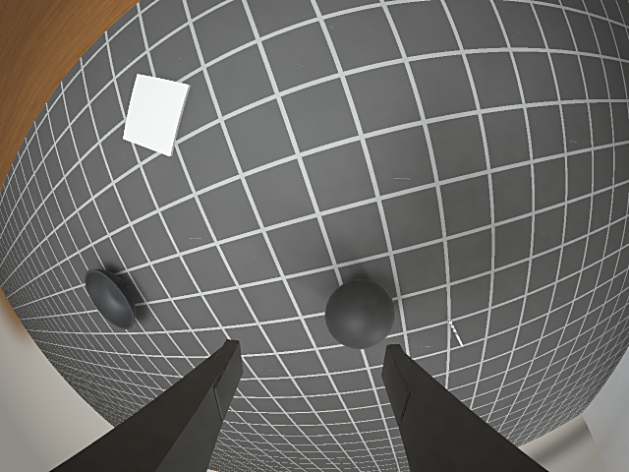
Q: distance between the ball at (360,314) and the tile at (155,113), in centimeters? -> Looks like 22.8 cm.
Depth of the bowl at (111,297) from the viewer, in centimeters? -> Close to 27.0 cm.
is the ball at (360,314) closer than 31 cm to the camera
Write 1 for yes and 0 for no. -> 1
